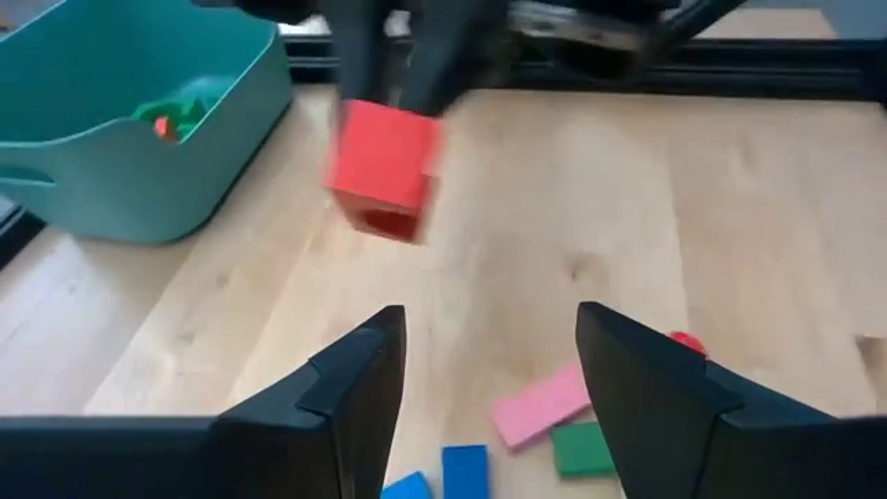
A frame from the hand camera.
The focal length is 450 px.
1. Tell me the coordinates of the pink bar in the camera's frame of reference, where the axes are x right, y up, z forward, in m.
[0.059, -0.082, 0.251]
